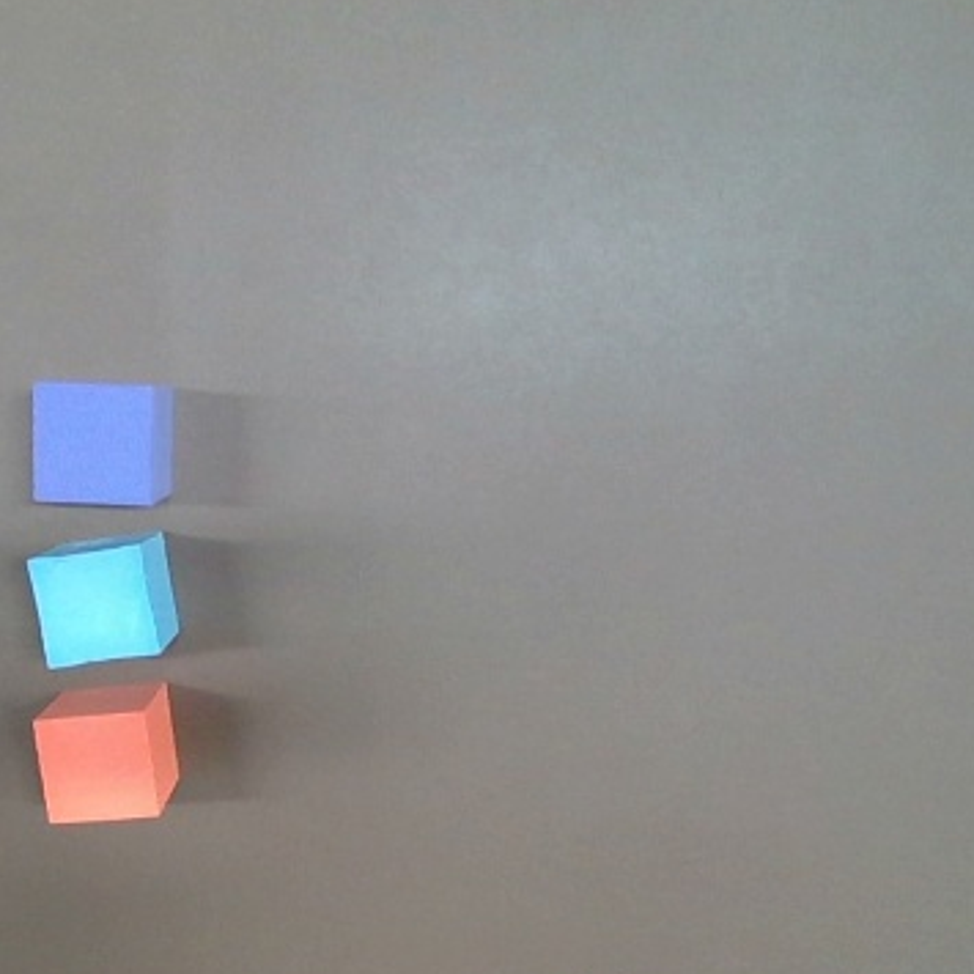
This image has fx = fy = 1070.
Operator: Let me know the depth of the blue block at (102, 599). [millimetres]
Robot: 551
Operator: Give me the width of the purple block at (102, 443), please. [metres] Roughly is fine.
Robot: 0.07
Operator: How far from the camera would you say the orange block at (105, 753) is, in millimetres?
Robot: 575
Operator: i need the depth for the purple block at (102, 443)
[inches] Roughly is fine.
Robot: 21
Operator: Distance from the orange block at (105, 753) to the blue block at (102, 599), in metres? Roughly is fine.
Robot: 0.09
